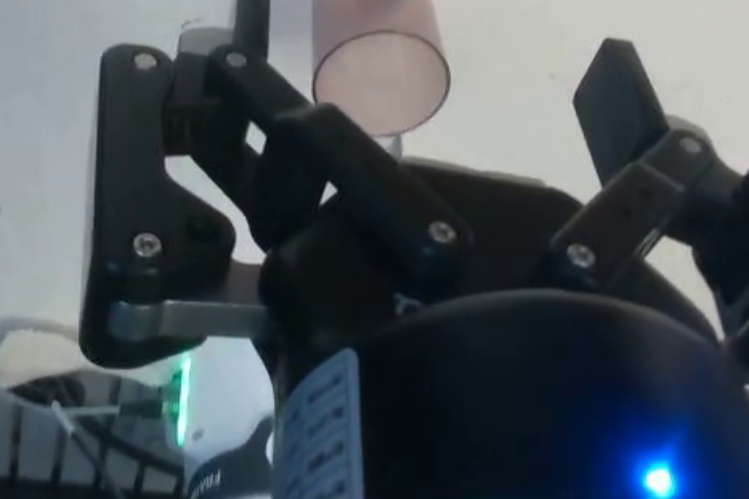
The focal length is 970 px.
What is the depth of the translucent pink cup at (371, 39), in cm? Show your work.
Physical size ≈ 6.2 cm
Edge pixels: (313, 41), (439, 37)
Apparent size = √((439 − 313)² + (41 − 37)²) = 126 px
Distance = focal length × physical size ÷ apparent size = 970 × 6.2 ÷ 126 = 47.7 cm
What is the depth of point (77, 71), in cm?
59.4
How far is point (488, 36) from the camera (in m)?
0.574
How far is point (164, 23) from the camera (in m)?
0.569
